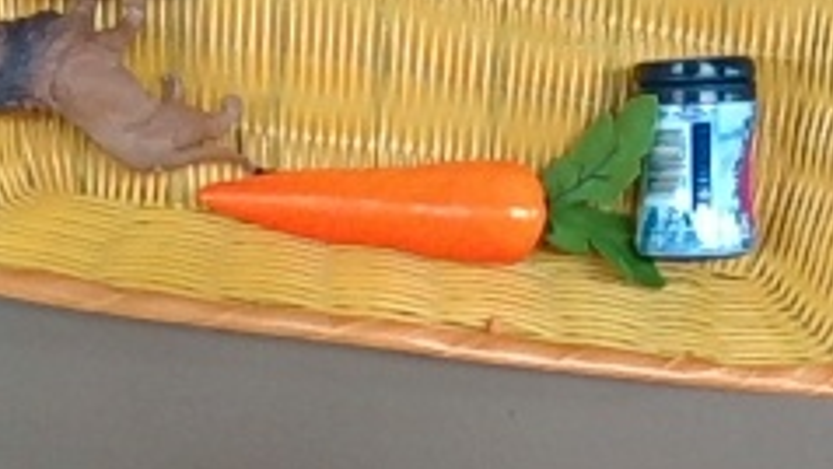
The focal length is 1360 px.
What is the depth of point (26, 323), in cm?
59.4
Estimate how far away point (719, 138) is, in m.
0.532
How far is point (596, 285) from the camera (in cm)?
57.1
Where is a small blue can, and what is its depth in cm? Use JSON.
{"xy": [694, 211], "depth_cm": 53.7}
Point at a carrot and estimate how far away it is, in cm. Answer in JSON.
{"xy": [446, 211], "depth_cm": 55.3}
